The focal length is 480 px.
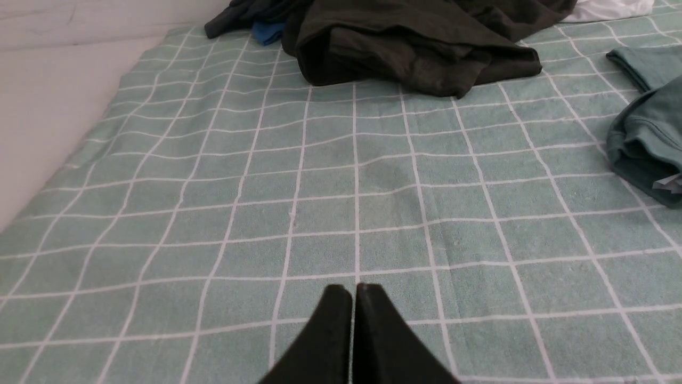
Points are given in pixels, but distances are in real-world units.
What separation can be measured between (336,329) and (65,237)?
0.35 meters

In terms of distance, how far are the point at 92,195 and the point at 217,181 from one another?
0.11m

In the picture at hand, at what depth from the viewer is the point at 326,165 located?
1.315 ft

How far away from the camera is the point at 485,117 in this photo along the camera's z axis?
1.405 ft

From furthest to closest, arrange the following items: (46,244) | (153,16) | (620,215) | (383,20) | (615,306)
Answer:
1. (153,16)
2. (383,20)
3. (46,244)
4. (620,215)
5. (615,306)

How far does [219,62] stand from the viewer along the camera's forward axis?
60.5cm

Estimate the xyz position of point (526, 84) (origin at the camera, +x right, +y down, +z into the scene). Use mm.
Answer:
(177, -110, 468)

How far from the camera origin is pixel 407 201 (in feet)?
1.15

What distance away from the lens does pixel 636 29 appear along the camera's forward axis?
53.9 centimetres

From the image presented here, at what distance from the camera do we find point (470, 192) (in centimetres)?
35.0

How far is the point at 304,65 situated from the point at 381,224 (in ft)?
0.82

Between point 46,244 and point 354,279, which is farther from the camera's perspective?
point 46,244

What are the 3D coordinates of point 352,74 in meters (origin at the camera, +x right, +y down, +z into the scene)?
(0.010, -0.132, 0.515)

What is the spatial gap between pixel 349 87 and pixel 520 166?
211 mm

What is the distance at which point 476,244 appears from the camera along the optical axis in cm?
31.0

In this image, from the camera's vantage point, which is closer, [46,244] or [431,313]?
[431,313]

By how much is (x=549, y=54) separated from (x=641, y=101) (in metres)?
0.16

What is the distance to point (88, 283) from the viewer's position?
1.064ft

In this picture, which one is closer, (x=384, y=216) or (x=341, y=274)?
(x=341, y=274)

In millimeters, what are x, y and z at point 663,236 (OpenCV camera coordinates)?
(197, 23, 297)

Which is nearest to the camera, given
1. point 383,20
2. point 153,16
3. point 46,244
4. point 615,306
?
point 615,306

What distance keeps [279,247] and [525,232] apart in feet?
0.53

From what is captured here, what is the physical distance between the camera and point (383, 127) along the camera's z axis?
1.432 feet
